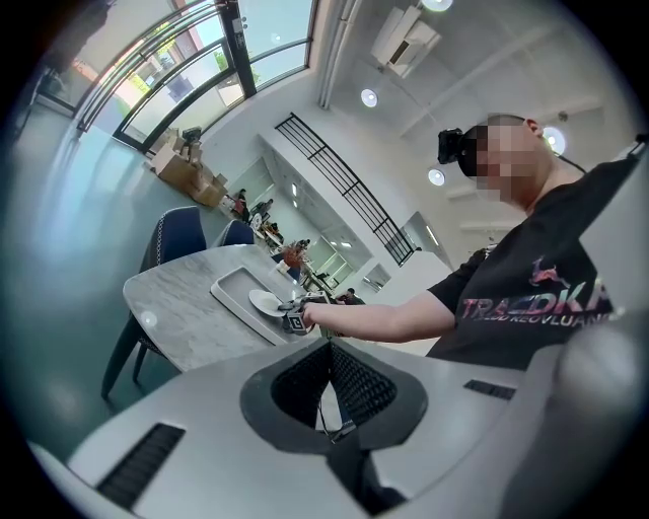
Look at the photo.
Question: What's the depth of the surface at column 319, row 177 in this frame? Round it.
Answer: roughly 4.3 meters

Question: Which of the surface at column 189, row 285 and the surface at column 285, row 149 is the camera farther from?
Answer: the surface at column 285, row 149

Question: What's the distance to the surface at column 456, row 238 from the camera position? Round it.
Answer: roughly 4.8 meters

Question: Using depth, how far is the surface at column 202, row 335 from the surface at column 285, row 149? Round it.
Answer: roughly 5.3 meters

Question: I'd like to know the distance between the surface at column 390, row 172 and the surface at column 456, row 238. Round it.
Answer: roughly 3.6 meters

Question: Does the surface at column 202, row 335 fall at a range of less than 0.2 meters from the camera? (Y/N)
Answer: N

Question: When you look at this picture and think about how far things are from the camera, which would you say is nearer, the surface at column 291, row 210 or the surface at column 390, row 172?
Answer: the surface at column 390, row 172

